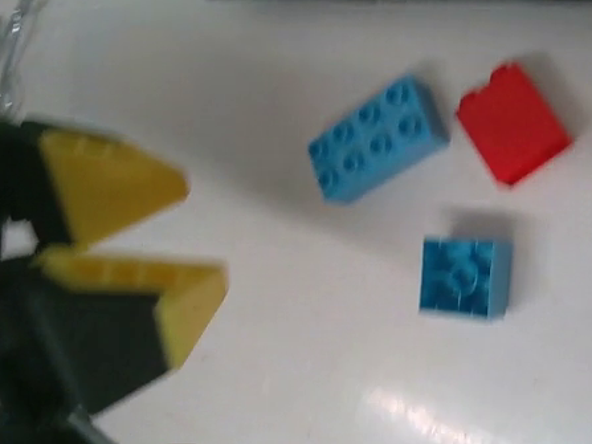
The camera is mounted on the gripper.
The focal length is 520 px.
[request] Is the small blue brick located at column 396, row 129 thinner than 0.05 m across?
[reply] Yes
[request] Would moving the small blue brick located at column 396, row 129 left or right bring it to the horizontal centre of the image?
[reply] Left
